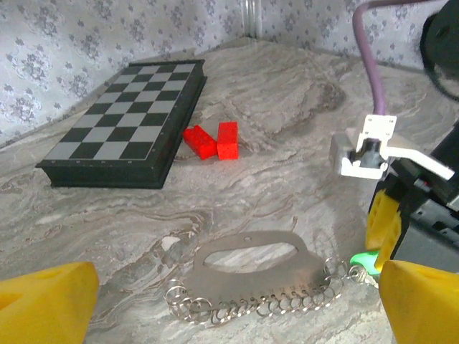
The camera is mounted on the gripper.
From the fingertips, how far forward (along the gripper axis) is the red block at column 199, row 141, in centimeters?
34.2 centimeters
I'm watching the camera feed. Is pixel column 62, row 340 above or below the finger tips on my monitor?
below
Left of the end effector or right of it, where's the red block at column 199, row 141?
left
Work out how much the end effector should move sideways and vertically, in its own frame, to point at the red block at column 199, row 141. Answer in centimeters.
left by 5.6 centimeters; down by 7.2 centimeters
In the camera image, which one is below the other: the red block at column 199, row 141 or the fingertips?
the fingertips
